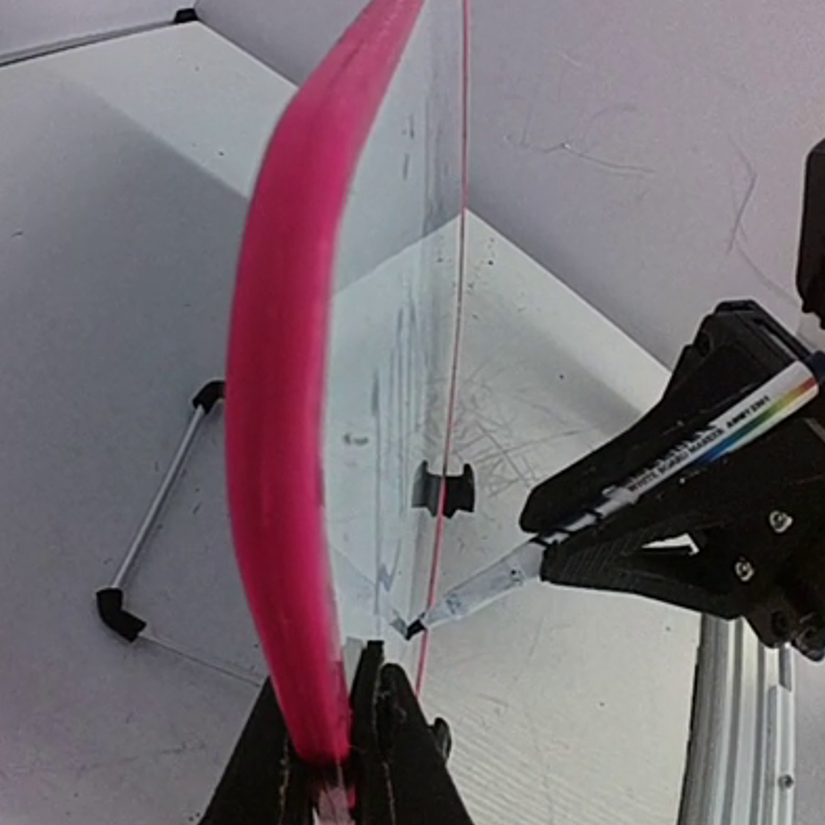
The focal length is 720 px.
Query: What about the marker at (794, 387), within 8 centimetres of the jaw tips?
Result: no
